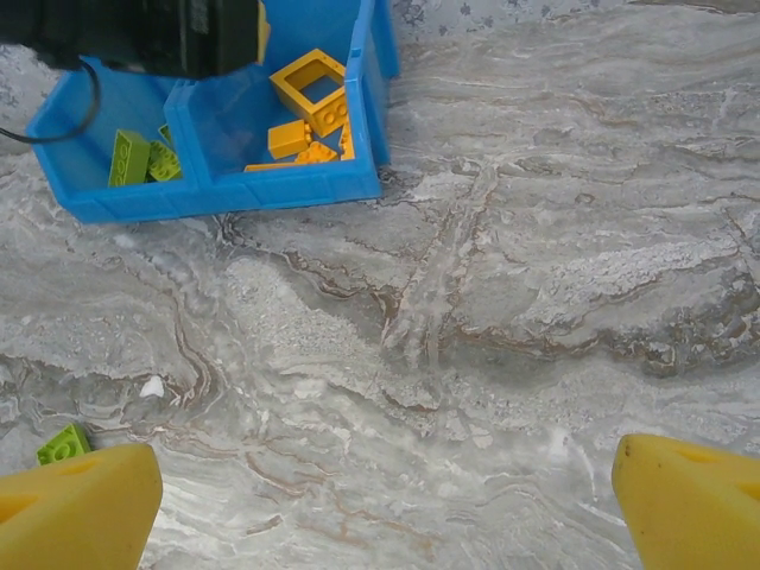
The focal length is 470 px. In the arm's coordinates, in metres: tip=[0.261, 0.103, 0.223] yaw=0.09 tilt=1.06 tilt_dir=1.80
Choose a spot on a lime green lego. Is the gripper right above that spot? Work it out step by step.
Lime green lego: at (69, 444)
Where the gripper would land: (474, 550)
Error right in the image ≈ -0.288 m
Error up in the image ≈ 0.075 m
Image right, in the arm's axes = (cos(yaw), sin(yaw)) = (cos(0.09), sin(0.09)) = (0.996, 0.090)
Image up, in the arm's axes = (-sin(yaw), cos(yaw)) = (-0.090, 0.996)
Move = error right · image right + error up · image up = -0.288 · (0.996, 0.090) + 0.075 · (-0.090, 0.996) = (-0.294, 0.049) m
Target = tip + move = (0.261, 0.103) + (-0.294, 0.049) = (-0.033, 0.152) m
Length of the move = √((-0.294)² + 0.049²) = 0.298 m
Lined up (within 0.02 m)? 0.298 ≥ 0.02, so no
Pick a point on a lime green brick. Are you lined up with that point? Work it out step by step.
Lime green brick: at (164, 169)
Where the gripper would land: (474, 550)
Error right in the image ≈ -0.255 m
Error up in the image ≈ 0.329 m
Image right, in the arm's axes = (cos(yaw), sin(yaw)) = (cos(0.09), sin(0.09)) = (0.996, 0.090)
Image up, in the arm's axes = (-sin(yaw), cos(yaw)) = (-0.090, 0.996)
Move = error right · image right + error up · image up = -0.255 · (0.996, 0.090) + 0.329 · (-0.090, 0.996) = (-0.284, 0.305) m
Target = tip + move = (0.261, 0.103) + (-0.284, 0.305) = (-0.023, 0.408) m
Length of the move = √((-0.284)² + 0.305²) = 0.417 m
Lined up (within 0.02 m)? 0.417 ≥ 0.02, so no
